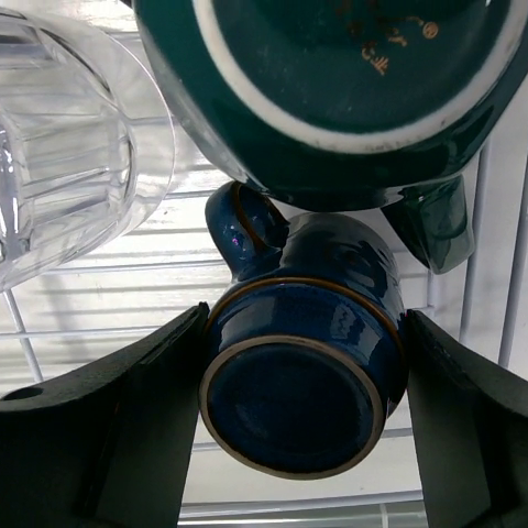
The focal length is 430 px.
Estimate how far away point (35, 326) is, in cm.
22.7
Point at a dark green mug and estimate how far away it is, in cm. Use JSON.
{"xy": [349, 99], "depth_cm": 6.3}
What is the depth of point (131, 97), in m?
0.18
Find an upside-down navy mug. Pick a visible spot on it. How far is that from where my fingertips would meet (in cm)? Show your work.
Where the fingertips would meet: pixel (307, 318), depth ≈ 14.9 cm
Upside-down navy mug: pixel (299, 364), depth ≈ 10.4 cm
Forward = object depth - fingertip depth = 10.4 - 14.9 = -4.5 cm
Right of the fingertips ≈ 0.0 cm
Down from the fingertips ≈ 0.6 cm
Distance = √(forward² + right² + down²) = √((-4.5)² + 0.0² + 0.6²) = 4.5 cm
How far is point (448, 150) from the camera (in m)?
0.07
